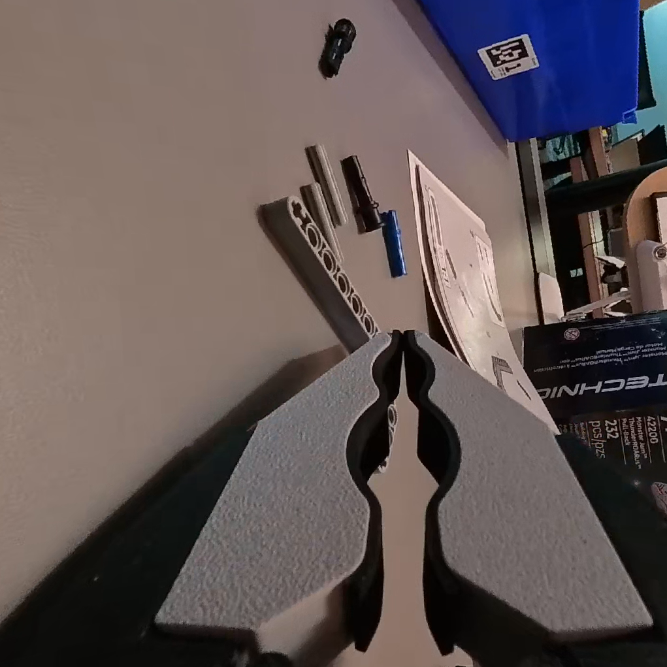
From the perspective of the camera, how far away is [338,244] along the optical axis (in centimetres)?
15.7

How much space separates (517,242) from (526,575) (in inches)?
15.84

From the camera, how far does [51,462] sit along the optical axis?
8.1 centimetres

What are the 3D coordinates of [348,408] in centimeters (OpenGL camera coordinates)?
(0.4, -1.5, -10.0)

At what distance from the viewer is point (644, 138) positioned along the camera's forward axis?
3567 millimetres

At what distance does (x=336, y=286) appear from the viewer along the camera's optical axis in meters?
0.144

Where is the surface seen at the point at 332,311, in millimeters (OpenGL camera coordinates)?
(2, 6, -152)

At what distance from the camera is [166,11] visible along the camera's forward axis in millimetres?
120

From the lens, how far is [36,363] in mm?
82

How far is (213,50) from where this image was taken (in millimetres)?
132

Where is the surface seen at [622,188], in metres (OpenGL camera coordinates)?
(0.461, 0.226, -0.792)

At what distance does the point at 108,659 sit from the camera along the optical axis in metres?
0.061

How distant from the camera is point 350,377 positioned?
0.360ft
